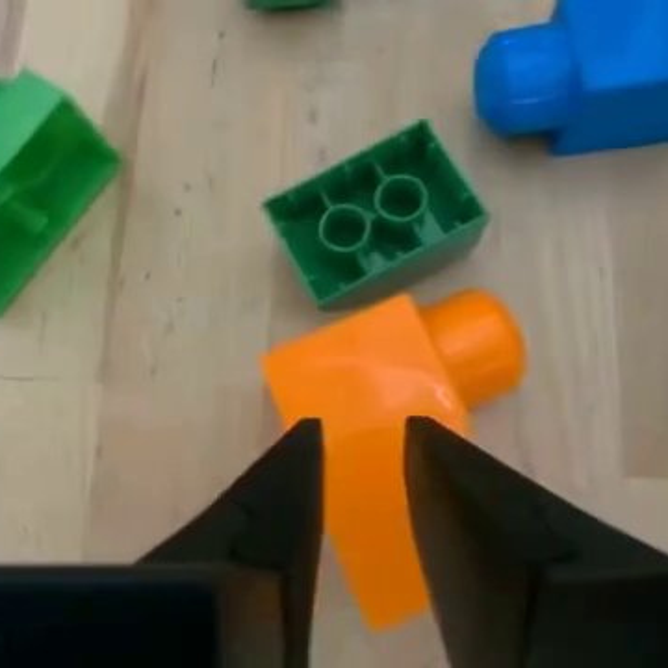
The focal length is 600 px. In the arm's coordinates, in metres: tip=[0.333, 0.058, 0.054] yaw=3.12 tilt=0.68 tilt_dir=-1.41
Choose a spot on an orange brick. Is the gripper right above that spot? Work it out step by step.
Orange brick: pixel (379, 379)
Where the gripper would land: (367, 452)
Error right in the picture ~ 0.004 m
Error up in the picture ~ 0.015 m
Picture right, in the arm's axes = (cos(yaw), sin(yaw)) = (cos(3.12), sin(3.12)) = (-1.000, 0.022)
Picture up, in the arm's axes = (-sin(yaw), cos(yaw)) = (-0.022, -1.000)
Move = error right * picture right + error up * picture up = 0.004 * (-1.000, 0.022) + 0.015 * (-0.022, -1.000) = (-0.004, -0.015) m
Goal = tip + move = (0.333, 0.058) + (-0.004, -0.015) = (0.329, 0.043) m
Distance to move = sqrt((-0.004)**2 + (-0.015)**2) = 0.016 m
Lined up (within 0.02 m)? 0.016 < 0.02, so yes
